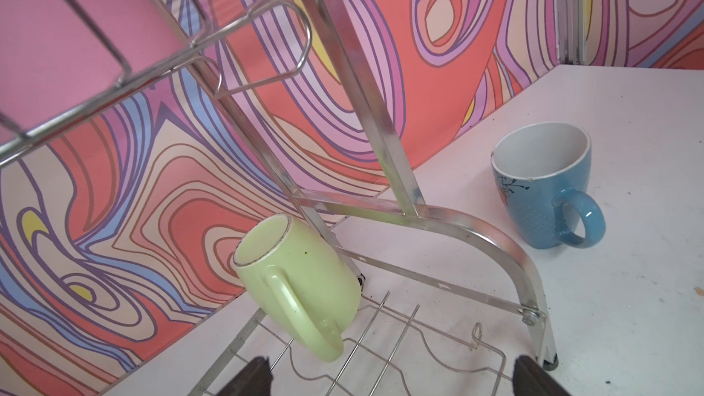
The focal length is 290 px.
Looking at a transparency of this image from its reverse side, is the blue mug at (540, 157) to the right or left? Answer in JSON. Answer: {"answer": "left"}
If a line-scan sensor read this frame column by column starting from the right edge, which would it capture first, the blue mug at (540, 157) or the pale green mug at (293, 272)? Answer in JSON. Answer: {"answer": "the blue mug"}
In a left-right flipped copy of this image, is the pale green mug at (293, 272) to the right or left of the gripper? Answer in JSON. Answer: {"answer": "right"}
